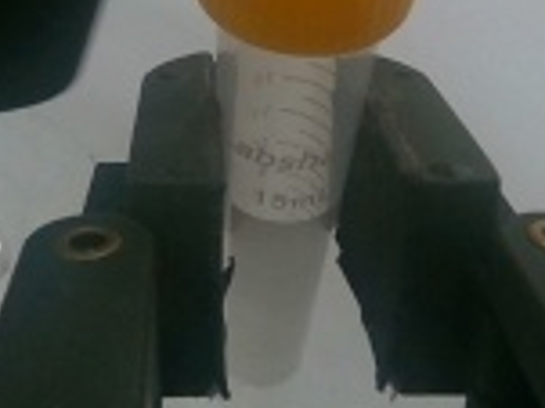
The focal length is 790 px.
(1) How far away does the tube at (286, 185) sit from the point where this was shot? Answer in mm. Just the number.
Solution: 80
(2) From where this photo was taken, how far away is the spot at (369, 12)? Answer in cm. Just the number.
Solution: 6
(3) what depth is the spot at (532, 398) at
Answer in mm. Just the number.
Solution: 72
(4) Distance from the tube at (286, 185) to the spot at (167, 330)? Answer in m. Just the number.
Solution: 0.02
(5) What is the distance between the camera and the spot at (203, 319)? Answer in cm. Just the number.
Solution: 8
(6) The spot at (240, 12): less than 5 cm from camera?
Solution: No.
